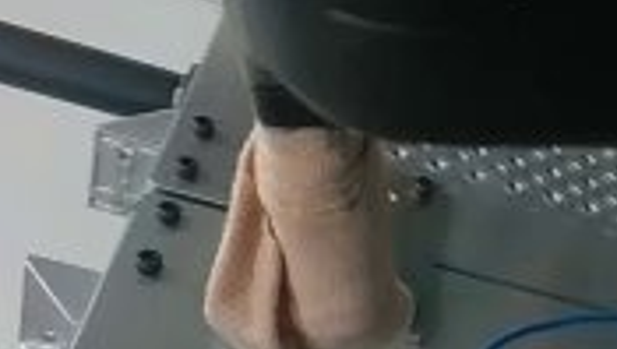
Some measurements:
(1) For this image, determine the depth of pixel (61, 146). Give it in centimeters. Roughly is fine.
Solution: about 149 cm
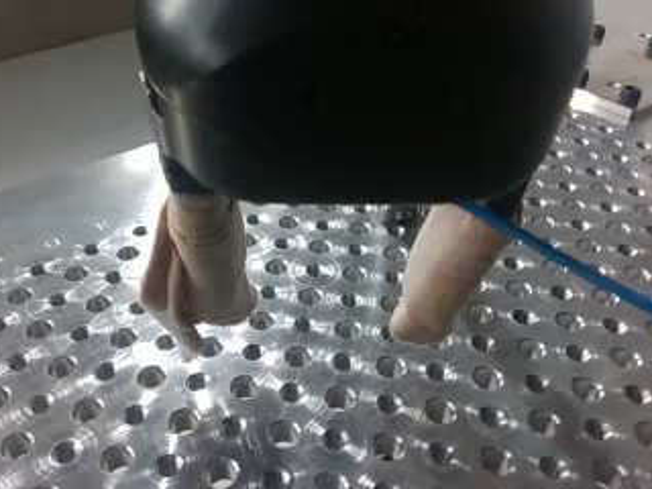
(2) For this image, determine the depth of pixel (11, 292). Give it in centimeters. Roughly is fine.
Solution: about 21 cm
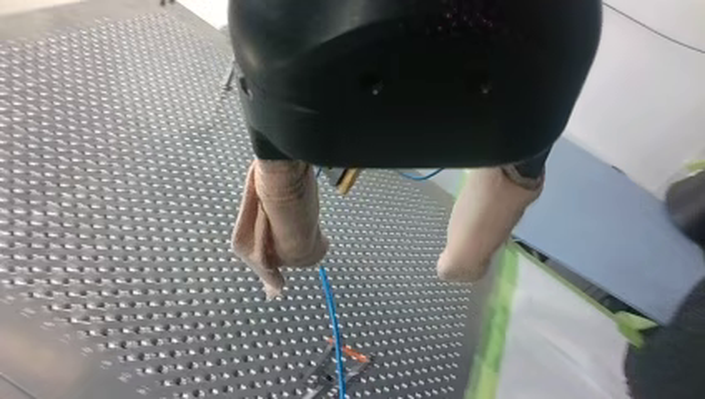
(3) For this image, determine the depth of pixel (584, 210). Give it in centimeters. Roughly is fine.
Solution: about 115 cm
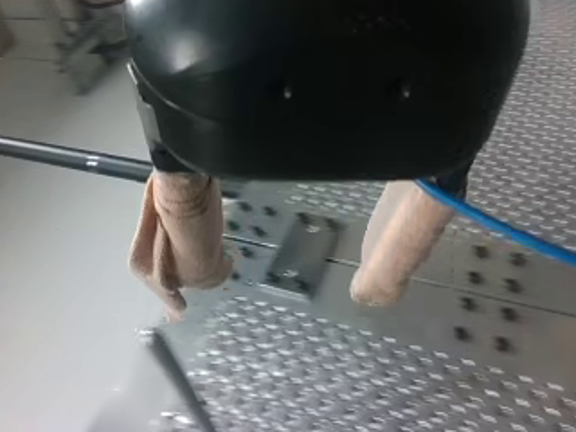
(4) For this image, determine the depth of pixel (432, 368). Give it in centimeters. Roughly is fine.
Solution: about 43 cm
